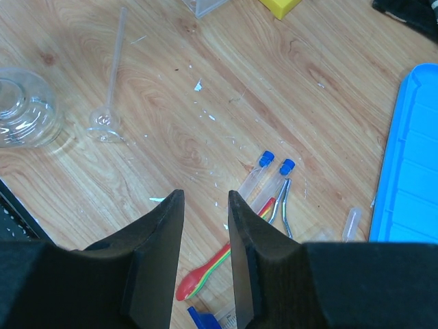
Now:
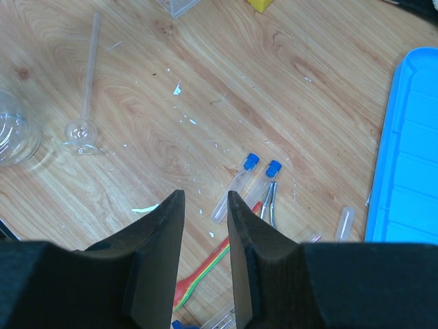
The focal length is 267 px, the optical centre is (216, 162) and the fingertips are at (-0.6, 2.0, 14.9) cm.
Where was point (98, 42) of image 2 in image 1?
[123, 35]
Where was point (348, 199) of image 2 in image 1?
[355, 200]
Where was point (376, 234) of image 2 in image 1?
[380, 234]
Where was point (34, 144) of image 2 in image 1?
[56, 129]
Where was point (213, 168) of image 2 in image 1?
[230, 163]
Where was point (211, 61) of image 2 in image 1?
[231, 61]
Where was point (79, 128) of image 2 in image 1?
[104, 116]
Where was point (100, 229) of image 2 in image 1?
[117, 215]
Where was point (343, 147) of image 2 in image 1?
[351, 151]
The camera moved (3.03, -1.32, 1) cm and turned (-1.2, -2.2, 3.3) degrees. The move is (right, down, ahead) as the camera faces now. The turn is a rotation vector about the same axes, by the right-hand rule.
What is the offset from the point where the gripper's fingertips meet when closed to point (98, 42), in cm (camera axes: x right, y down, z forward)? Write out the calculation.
Same point in image 1: (123, 35)
Lens distortion: small
Without the rotation = (123, 35) rotated by (1.2, 2.2, -3.3) degrees = (126, 35)
Shift in x = 126 - 98 = 28 px
Pixels from centre = 126 - 216 = -90 px
Depth = (focal length · move right - pixels from centre · move ahead) / shift = (267 · 3.03 - (-90) · 1) / 28 = (809.01 - (-90)) / 28 = 899.01 / 28 = 32.1 cm
Right of the camera ≈ -14.5 cm
Down from the camera ≈ -14.6 cm
Offset = (right, down, depth) - fingertips = (-14.5, -14.6, 32.1) - (-0.6, 2.0, 14.9) = (-13.9, -16.6, 17.2) cm
Between the fingers? no
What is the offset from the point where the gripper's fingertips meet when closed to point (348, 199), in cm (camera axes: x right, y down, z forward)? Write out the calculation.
Same point in image 1: (355, 200)
Lens distortion: small
Without the rotation = (355, 200) rotated by (1.2, 2.2, -3.3) degrees = (370, 187)
Shift in x = 370 - 348 = 22 px
Pixels from centre = 370 - 216 = 154 px
Depth = (focal length · move right - pixels from centre · move ahead) / shift = (267 · 3.03 - 154 · 1) / 22 = (809.01 - 154) / 22 = 655.01 / 22 = 29.8 cm
Right of the camera = (x - centre x) · depth / focal length = (348 - 216) · 29.8 / 267 = 14.7 cm
Down from the camera = (y - centre y) · depth / focal length = (199 - 162) · 29.8 / 267 = 4.1 cm
Offset = (right, down, depth) - fingertips = (14.7, 4.1, 29.8) - (-0.6, 2.0, 14.9) = (15.3, 2.1, 14.9) cm
Between the fingers? no
